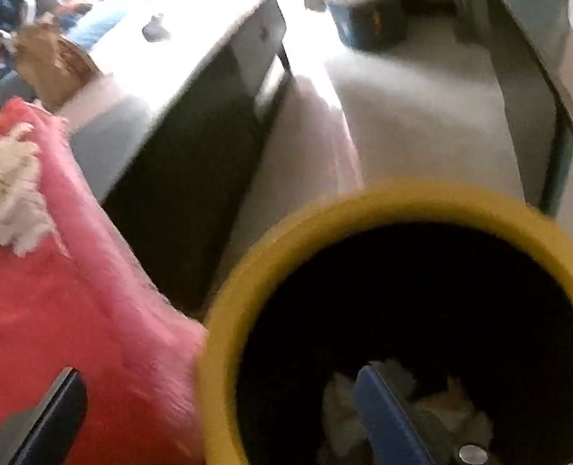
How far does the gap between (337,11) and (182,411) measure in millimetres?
1762

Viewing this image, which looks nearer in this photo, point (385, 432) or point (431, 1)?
point (385, 432)

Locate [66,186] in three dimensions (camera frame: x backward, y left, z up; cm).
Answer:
(-35.7, 21.7, 5.0)

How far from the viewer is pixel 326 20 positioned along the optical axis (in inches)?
73.64

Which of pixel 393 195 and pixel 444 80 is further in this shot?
pixel 444 80

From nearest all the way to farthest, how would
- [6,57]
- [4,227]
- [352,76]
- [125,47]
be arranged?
1. [4,227]
2. [125,47]
3. [352,76]
4. [6,57]

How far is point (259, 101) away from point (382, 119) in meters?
0.40

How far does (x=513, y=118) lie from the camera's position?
0.88 m

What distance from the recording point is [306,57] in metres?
1.72

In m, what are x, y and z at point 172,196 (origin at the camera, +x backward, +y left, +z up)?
(-0.773, 0.223, 0.073)

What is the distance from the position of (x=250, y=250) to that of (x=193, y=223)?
0.20m

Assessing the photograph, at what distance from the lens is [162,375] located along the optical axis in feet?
0.61

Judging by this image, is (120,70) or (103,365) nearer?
(103,365)

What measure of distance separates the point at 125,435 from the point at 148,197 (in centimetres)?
58.6

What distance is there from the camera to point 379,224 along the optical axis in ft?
1.00

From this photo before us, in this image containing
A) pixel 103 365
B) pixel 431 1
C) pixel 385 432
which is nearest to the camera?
pixel 385 432

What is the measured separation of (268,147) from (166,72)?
0.49 metres

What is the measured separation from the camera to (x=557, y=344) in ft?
0.78

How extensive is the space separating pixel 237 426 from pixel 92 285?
0.12 m

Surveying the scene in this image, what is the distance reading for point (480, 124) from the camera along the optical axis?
3.746ft

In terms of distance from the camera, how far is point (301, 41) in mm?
1846

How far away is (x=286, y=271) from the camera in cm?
28.8

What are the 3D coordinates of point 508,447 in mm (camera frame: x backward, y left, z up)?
(-293, -217, -187)
